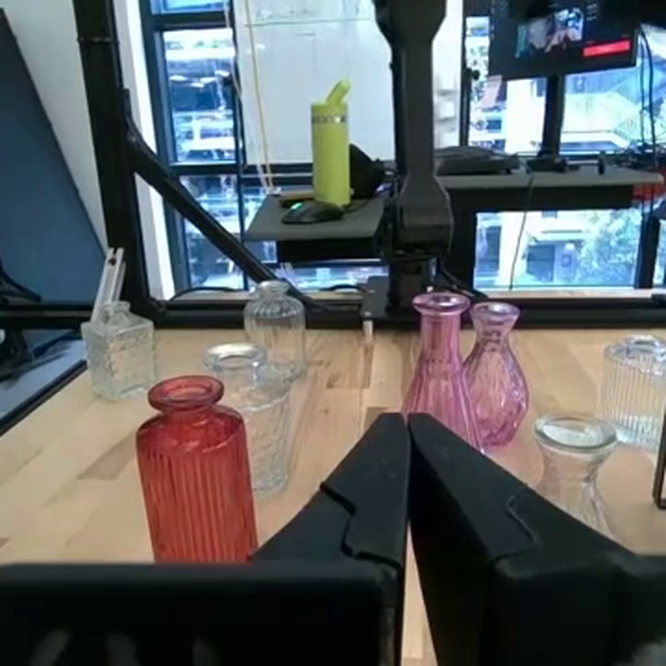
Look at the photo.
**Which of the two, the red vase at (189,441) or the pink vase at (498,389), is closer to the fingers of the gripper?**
red vase

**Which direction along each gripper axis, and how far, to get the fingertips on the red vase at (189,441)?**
left: 8.6 cm, down: 8.6 cm, forward: 14.3 cm

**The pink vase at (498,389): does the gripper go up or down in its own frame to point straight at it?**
down

